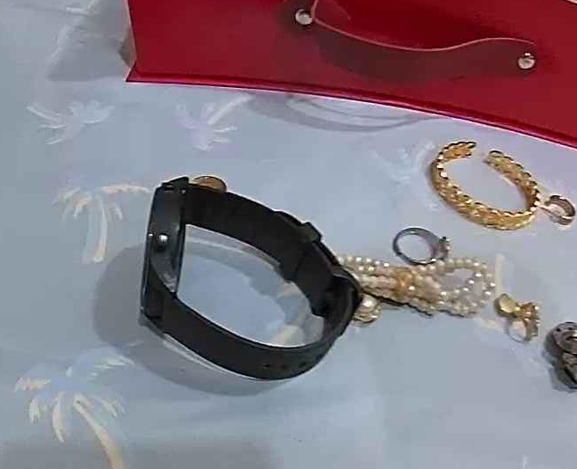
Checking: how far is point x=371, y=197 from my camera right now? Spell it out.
ten inches

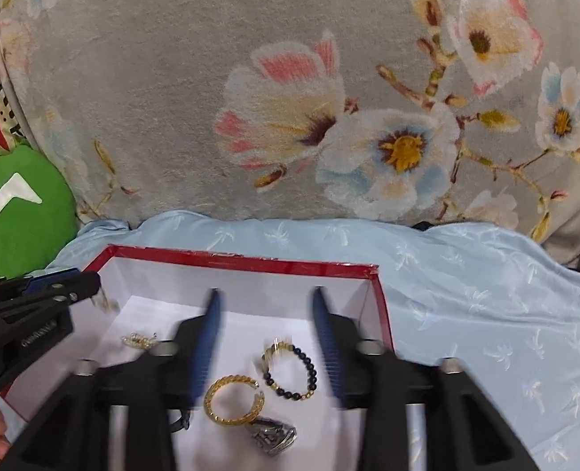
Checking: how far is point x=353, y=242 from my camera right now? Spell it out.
fifteen inches

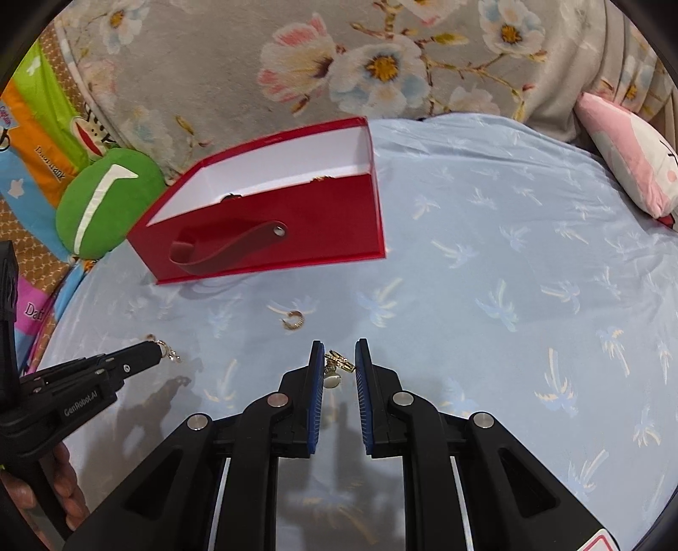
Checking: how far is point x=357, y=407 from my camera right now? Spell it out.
seven inches

